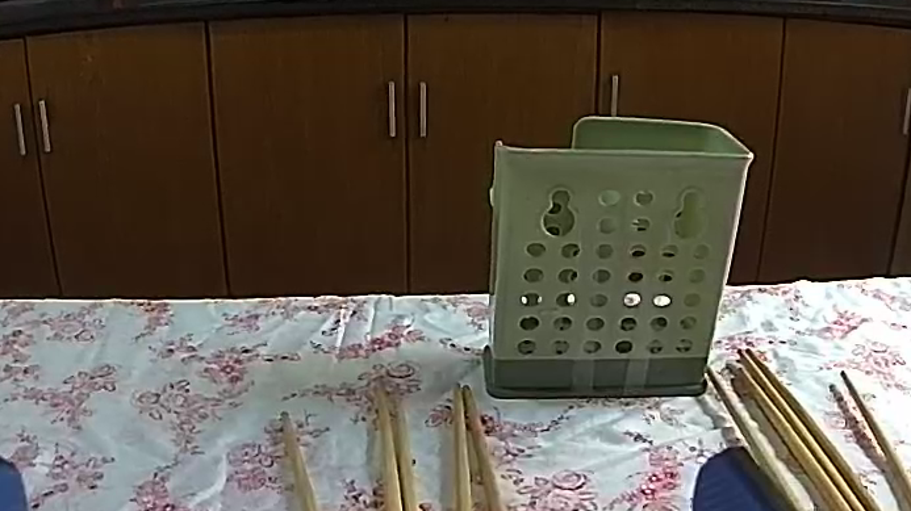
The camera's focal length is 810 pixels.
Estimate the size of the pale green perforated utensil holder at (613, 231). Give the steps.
True size ≈ 15.6 cm
Edge pixels: (613, 394), (623, 119)
Apparent size = √((623 - 613)² + (394 - 119)²) = 275 px
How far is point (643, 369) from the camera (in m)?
0.43
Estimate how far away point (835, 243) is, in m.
1.65
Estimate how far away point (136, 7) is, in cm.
151.7
